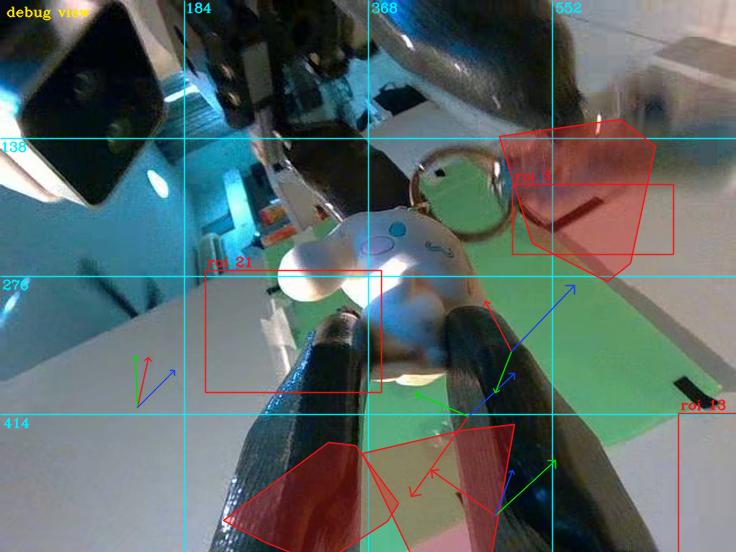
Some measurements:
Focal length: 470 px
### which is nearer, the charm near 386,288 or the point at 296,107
the charm near 386,288

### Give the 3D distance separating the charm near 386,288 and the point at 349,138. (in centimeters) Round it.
~8 centimeters

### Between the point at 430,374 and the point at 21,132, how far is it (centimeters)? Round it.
~10 centimeters

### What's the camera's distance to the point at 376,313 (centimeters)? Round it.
~10 centimeters

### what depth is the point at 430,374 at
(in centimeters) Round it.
~10 centimeters

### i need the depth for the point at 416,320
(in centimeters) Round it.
~10 centimeters

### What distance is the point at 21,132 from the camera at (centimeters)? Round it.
~10 centimeters

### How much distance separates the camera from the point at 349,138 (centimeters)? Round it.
~17 centimeters

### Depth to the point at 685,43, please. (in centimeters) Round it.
~81 centimeters

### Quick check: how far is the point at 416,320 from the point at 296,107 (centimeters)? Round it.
~9 centimeters

